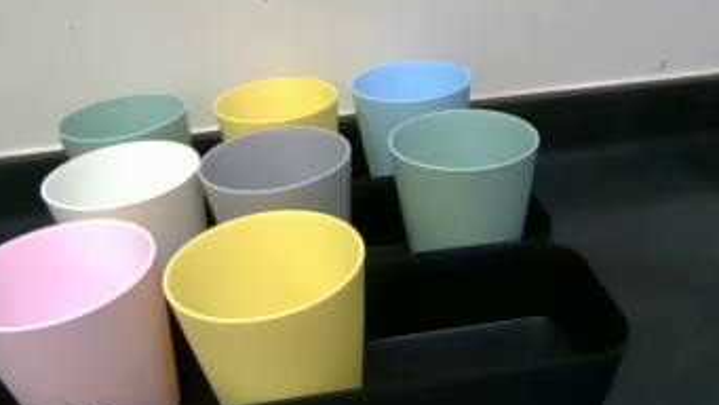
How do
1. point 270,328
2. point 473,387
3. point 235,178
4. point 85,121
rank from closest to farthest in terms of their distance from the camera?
point 270,328 → point 473,387 → point 235,178 → point 85,121

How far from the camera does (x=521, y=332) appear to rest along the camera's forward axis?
33.6cm

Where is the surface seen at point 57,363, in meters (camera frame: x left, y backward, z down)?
(0.106, -0.244, 0.057)

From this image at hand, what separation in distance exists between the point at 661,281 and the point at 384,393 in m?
0.196

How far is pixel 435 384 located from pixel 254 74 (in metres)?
0.295

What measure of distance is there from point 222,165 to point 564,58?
0.922 ft

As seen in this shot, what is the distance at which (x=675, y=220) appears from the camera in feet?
1.394

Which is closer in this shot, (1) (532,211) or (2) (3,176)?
(1) (532,211)

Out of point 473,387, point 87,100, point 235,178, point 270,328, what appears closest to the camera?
point 270,328

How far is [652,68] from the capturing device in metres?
0.513

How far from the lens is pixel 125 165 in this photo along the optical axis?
0.368 m

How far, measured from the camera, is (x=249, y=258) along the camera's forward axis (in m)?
0.285

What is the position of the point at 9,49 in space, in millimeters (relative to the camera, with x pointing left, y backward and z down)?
(224, -461, -97)

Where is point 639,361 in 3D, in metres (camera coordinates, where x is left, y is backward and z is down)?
(-0.134, -0.312, 0.076)

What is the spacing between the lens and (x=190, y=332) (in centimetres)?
24.3

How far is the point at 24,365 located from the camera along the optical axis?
242 mm

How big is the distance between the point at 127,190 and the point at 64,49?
0.153 meters

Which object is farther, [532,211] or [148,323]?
[532,211]

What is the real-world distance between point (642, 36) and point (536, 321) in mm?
272

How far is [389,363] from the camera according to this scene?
326 millimetres

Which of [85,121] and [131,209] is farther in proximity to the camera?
[85,121]

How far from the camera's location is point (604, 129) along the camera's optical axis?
517 mm

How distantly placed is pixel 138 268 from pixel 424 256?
0.128 metres
